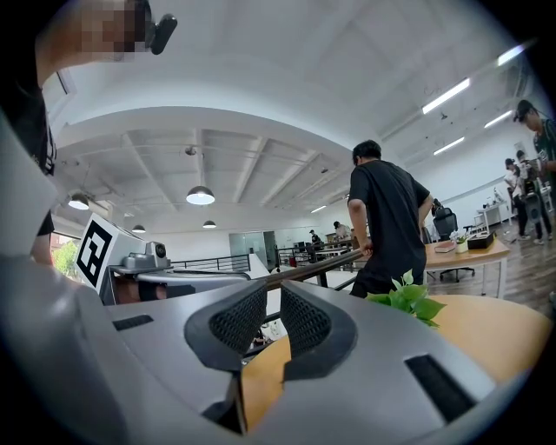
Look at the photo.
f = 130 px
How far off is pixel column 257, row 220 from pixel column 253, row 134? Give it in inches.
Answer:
213.3in
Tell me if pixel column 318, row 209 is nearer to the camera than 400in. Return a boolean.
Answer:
True
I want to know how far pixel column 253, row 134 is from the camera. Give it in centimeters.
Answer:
107.0cm
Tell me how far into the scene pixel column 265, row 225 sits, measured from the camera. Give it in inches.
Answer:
254.5in
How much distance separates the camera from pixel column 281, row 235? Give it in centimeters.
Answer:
640.1cm
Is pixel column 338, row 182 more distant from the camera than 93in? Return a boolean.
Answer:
True
